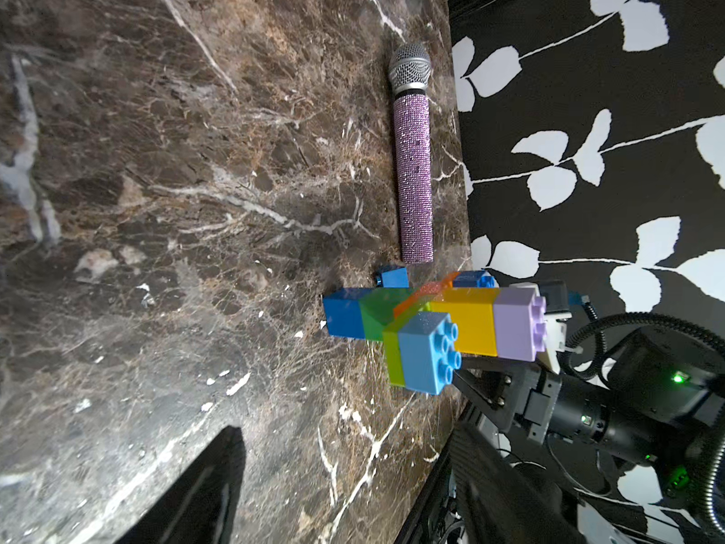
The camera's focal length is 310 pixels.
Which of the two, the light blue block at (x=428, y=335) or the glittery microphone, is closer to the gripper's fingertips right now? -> light blue block
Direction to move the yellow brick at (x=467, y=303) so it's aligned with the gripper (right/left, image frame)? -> left
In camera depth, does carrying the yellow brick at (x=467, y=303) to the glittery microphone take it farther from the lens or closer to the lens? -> farther
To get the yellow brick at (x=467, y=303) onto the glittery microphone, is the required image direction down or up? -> up
